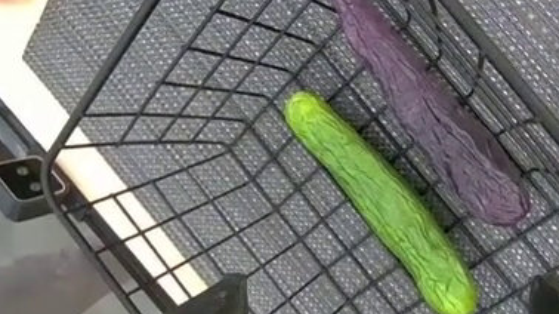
You're trying to reach the green cucumber at [400, 219]. Move left or right?
right
Give me the range from the camera to the green cucumber at [400, 219]. Answer in cm. Number only.
28.2
